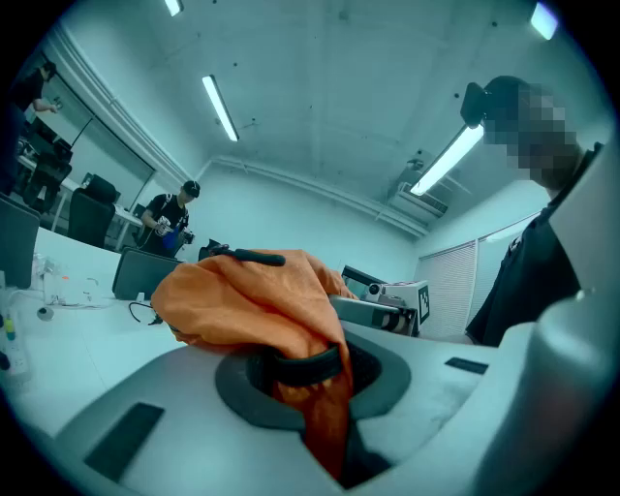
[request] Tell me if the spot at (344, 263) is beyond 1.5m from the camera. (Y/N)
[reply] Y
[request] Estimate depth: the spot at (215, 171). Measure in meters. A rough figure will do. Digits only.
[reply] 3.1
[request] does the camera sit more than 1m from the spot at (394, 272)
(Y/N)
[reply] Y
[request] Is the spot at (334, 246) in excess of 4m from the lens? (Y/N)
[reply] N
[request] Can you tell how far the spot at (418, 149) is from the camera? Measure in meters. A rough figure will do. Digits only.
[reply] 1.7
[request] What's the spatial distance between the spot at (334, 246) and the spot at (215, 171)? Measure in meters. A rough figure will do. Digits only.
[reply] 3.4
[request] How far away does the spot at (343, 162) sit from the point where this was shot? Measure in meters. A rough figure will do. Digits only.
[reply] 2.5
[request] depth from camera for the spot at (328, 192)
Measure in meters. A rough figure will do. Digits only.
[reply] 2.5
